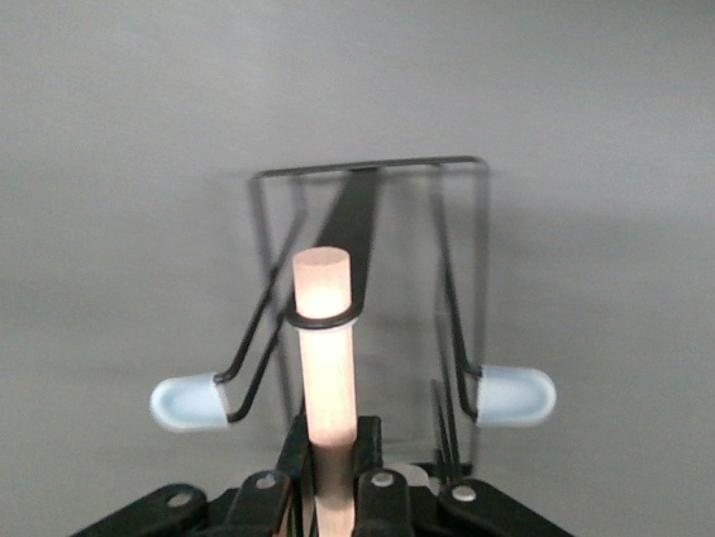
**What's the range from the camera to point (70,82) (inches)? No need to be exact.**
13in.

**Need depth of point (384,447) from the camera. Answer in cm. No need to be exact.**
41cm.

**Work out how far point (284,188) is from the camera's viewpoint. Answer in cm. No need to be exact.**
34cm.

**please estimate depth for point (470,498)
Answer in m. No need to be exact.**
0.11m.

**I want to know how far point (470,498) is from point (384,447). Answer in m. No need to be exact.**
0.32m.

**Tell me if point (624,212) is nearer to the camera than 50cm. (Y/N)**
Y.

